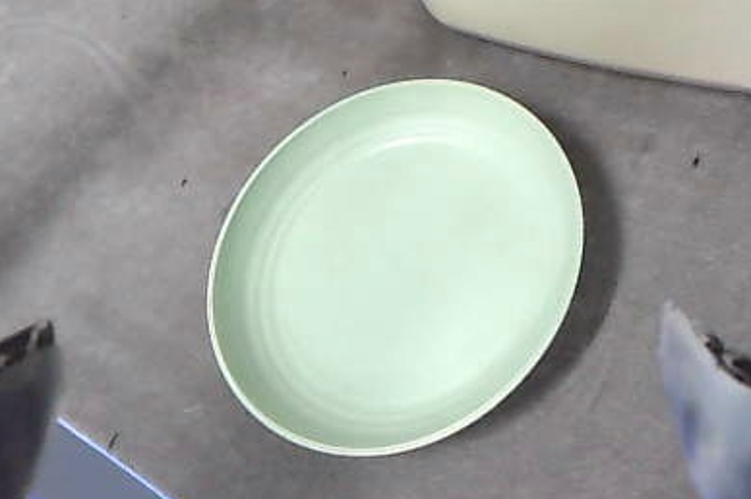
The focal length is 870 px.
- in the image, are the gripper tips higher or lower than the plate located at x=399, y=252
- lower
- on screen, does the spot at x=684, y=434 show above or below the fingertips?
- below
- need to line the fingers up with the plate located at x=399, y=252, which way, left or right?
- right
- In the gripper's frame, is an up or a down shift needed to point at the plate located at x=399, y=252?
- down
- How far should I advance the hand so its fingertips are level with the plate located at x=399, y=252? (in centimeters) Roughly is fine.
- about 28 centimetres
